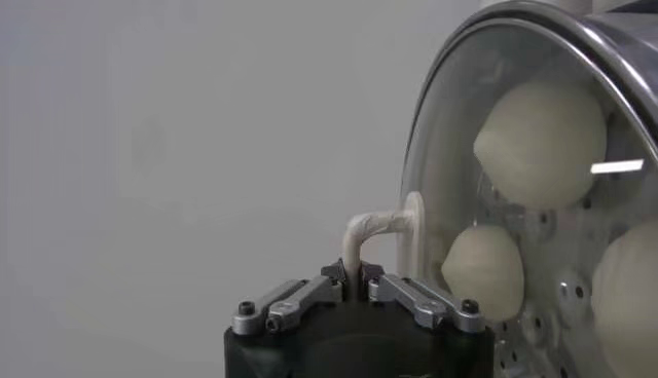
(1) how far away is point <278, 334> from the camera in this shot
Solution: 5.9 inches
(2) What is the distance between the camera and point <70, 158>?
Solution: 20.6 inches
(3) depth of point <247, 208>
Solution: 21.7 inches
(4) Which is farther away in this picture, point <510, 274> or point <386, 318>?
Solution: point <510, 274>
